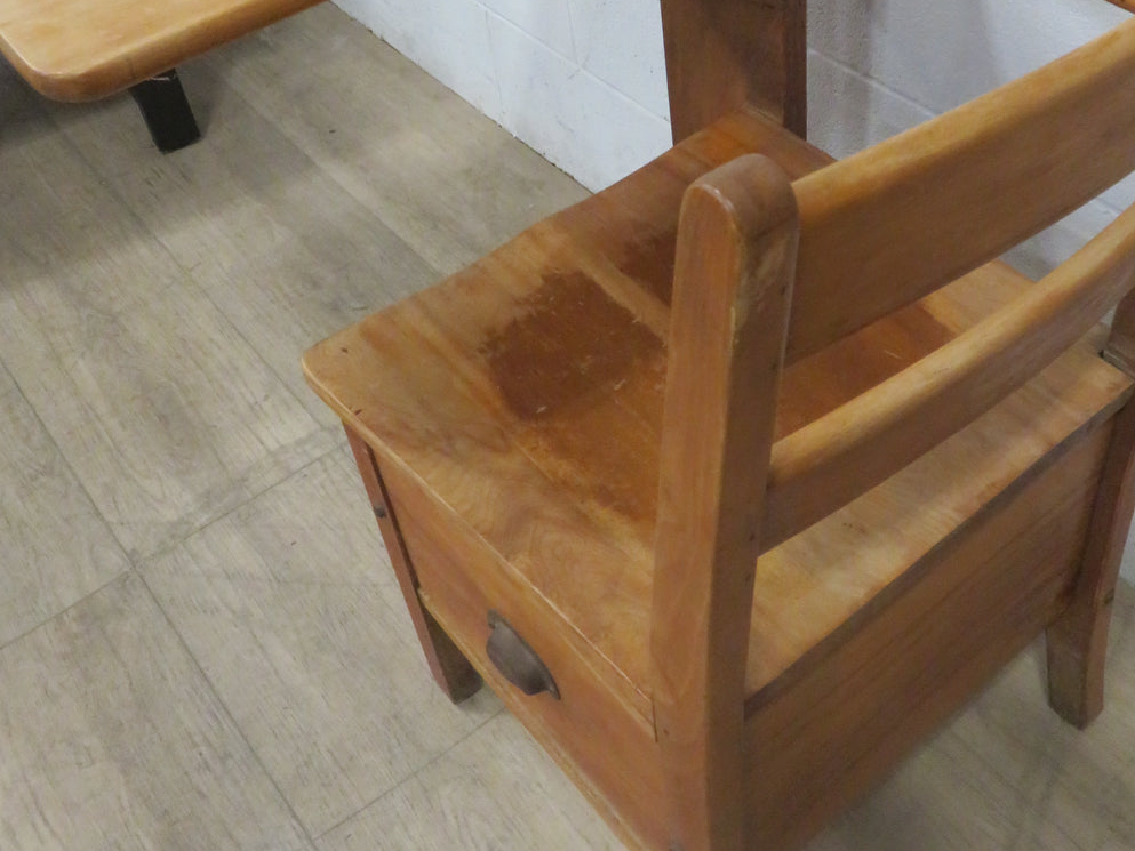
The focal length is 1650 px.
- Which is the far one, the horizontal back slat at (1045, 133) or the wooden side panel under seat at (913, 657)?
A. the horizontal back slat
B. the wooden side panel under seat
- B.
- What distance is the chair seat at (584, 419) from the camera at?
A. 56.2 cm
B. 30.7 cm
C. 16.8 cm
D. 102.8 cm
- D.
- How far away does the point at (796, 214) sit from the point where this was shot?
A. 60.5 cm
B. 108.3 cm
C. 33.8 cm
D. 18.9 cm
- A.
- ok so the point at (493, 376) and the point at (505, 796), which one is further away from the camera in this shot
A. the point at (505, 796)
B. the point at (493, 376)
- A.
- How far from the camera would you say the point at (31, 38) is?
A. 43.3 cm
B. 84.4 cm
- B.
- I want to know how far the horizontal back slat at (1045, 133) is from the chair seat at (584, 419).
A. 44.2 cm
B. 12.1 cm
C. 23.1 cm
- A.
